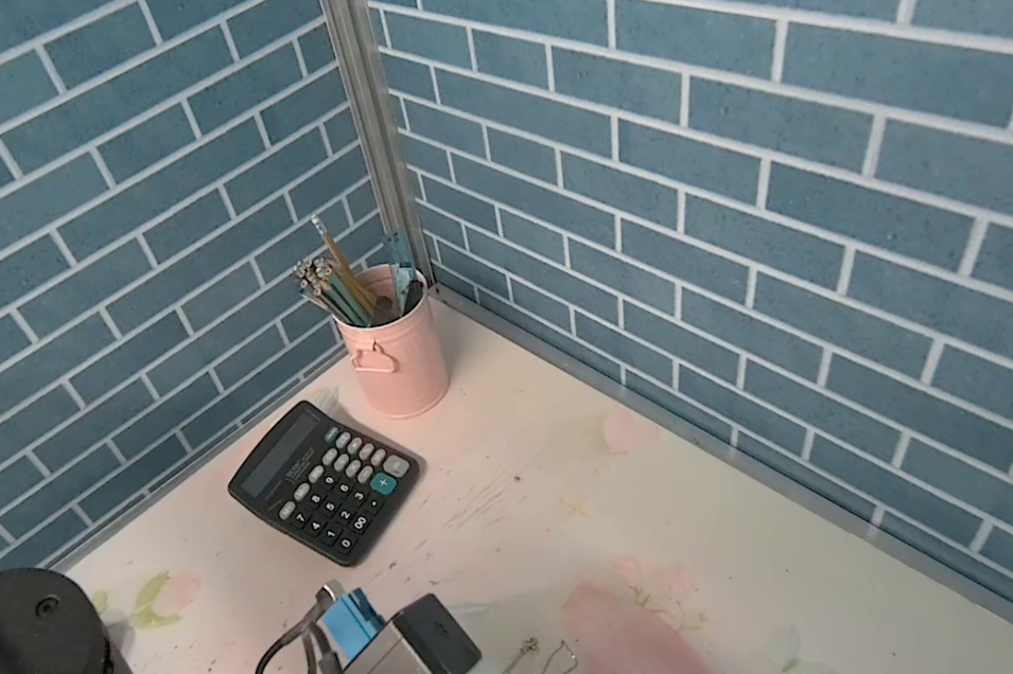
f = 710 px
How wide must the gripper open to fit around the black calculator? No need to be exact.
149 millimetres, roughly.
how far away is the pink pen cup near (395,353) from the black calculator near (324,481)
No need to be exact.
Around 131 millimetres, point to point.
